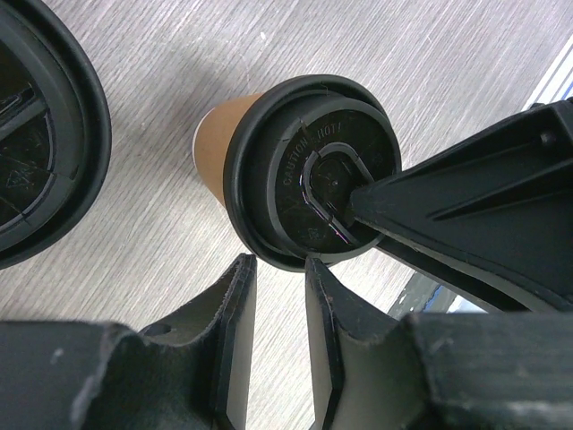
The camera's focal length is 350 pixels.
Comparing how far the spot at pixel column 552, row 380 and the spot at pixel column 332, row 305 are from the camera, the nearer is the spot at pixel column 552, row 380.
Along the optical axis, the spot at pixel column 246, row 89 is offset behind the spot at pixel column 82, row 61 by 12 centimeters.
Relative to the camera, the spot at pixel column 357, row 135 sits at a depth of 15 centimeters.
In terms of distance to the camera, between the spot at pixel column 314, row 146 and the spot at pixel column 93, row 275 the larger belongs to the spot at pixel column 93, row 275.
